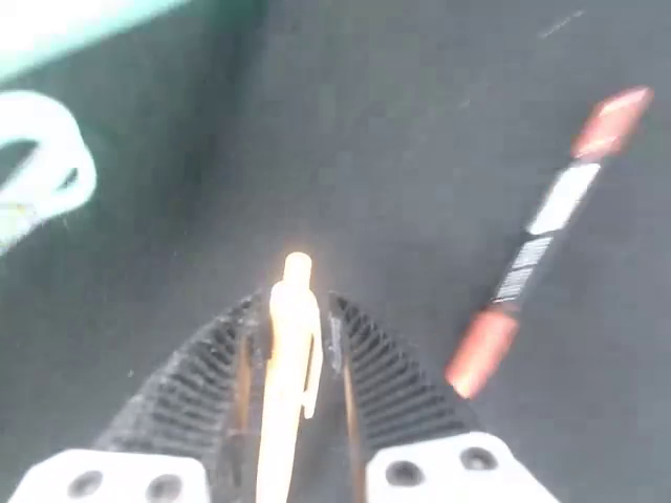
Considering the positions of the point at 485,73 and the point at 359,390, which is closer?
the point at 359,390

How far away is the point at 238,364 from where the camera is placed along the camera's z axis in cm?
10.2

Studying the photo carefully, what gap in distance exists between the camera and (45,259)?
0.613ft

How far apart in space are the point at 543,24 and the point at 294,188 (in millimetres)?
126

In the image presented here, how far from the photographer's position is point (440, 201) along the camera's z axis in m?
0.21

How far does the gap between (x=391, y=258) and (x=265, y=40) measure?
0.10m

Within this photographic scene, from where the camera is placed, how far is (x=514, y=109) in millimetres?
205

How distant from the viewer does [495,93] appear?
0.20 metres

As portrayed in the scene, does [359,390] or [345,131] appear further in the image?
[345,131]

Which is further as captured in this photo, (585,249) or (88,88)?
(585,249)

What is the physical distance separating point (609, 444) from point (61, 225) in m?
0.27

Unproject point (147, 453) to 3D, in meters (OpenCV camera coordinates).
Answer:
(-0.030, 0.034, 0.078)

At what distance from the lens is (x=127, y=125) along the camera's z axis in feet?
0.60

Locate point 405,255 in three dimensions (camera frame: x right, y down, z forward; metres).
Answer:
(0.033, 0.004, 0.208)

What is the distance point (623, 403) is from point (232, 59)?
0.24m

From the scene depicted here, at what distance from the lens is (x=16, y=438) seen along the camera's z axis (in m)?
0.20

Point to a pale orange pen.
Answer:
(288,357)

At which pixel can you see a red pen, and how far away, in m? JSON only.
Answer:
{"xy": [545, 236], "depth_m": 0.217}

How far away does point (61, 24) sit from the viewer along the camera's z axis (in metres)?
0.17
